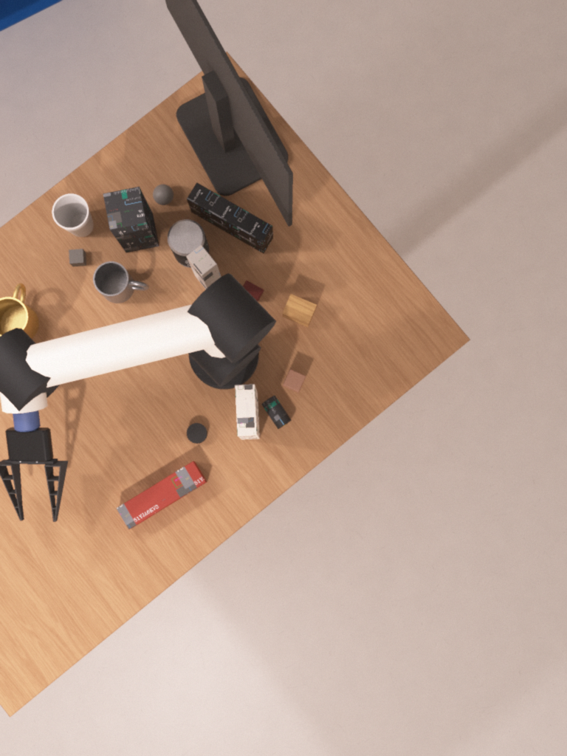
Guess how far the box at (247, 412) is from the lens. In m, please.

~1.77m.

Guess how far the block at (299, 310) is from the lens. In m, please.

~1.92m.

Guess how far the spot at pixel (514, 326) is from the lens. In m, please.

~2.76m.

Guess how far the spot at pixel (259, 99) is from the lens. In m, please.

~2.01m.

Guess how far the cap at (196, 433) is from the lens. In m, please.

~1.92m.

Guess how far the spot at pixel (382, 131) is from the lens. In m, please.

~2.82m.

